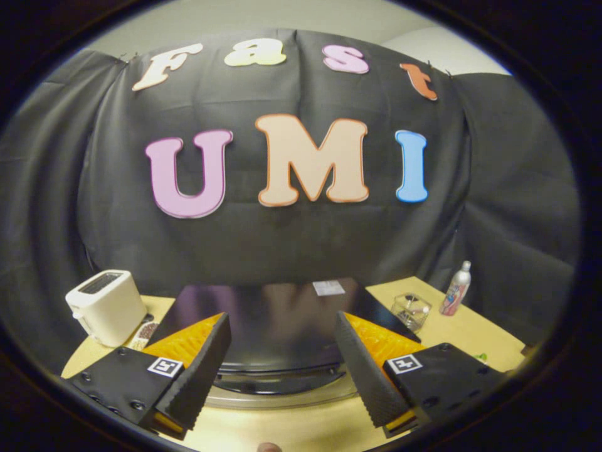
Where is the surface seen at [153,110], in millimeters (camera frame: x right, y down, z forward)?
(-485, -466, 451)

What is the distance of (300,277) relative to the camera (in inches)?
26.91

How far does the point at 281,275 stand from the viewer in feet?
2.18

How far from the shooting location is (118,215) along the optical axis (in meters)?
0.49

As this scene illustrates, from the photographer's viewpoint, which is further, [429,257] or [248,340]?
[429,257]

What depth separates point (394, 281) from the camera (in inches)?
30.30

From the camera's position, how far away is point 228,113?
516mm

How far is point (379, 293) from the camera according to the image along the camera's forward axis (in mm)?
672

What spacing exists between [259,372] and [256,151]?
591mm

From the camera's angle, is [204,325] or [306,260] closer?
[204,325]

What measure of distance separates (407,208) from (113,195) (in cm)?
108.8

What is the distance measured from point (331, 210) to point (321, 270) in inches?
9.44

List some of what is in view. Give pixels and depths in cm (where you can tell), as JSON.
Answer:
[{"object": "white spray bottle", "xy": [455, 289], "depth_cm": 44.9}, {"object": "wooden table", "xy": [481, 333]}, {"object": "white slot toaster", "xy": [106, 306]}, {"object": "clear glass container", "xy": [411, 311]}, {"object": "small white sticker", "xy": [329, 287], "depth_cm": 34.8}, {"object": "toaster oven", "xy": [281, 311]}]

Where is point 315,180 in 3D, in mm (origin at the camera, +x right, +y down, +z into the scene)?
(45, -160, 618)

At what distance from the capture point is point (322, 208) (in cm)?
64.9

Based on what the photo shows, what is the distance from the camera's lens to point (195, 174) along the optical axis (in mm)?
537

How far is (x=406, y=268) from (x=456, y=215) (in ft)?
1.49

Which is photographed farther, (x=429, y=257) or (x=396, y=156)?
(x=429, y=257)
